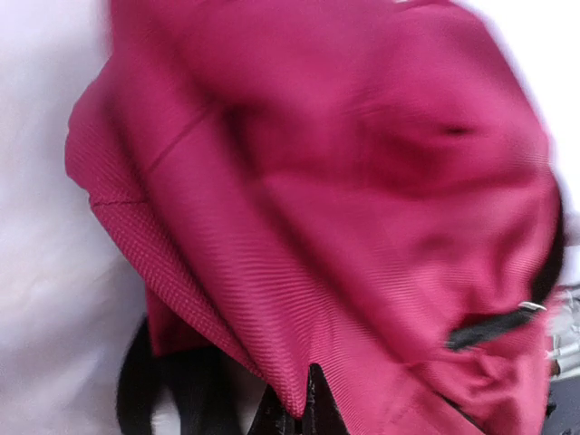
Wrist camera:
Is the spot at [402, 119] less than 7 centimetres out from the lens? Reply YES or NO. NO.
For my depth test, please say which of the spot at [442, 175] and the spot at [230, 279] is the farther object. Use a full sentence. Comparing how far the spot at [442, 175] and the spot at [230, 279] are from the camera, the farther is the spot at [442, 175].
Does the spot at [224, 198] or the spot at [330, 175] sit farther from the camera? Use a full sentence. Comparing the spot at [224, 198] with the spot at [330, 175], the object at greater depth is the spot at [330, 175].
The spot at [328, 275]: more than 18 centimetres from the lens or not? Reply YES or NO. NO.
Give me the depth of the spot at [68, 182]. Use a full sentence. The camera is separated from the spot at [68, 182] by 10.0 centimetres.
Say how far the spot at [330, 175] is from the spot at [402, 119]. Use a full sentence. The distance separating the spot at [330, 175] and the spot at [402, 119] is roughly 5.6 centimetres.
Estimate how far the spot at [442, 175] lies from the spot at [224, 198] in the physical scene. Use a full sentence. Taking depth into account, the spot at [224, 198] and the spot at [442, 175] are 11.6 centimetres apart.
